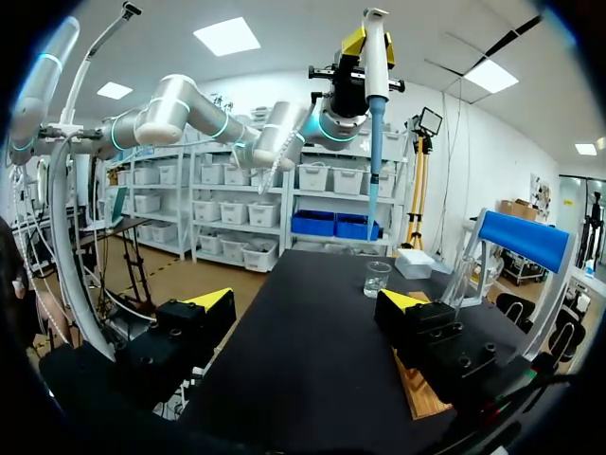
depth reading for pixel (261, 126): 6.0 ft
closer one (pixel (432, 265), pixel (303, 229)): Pixel (432, 265)
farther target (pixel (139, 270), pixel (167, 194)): Pixel (167, 194)
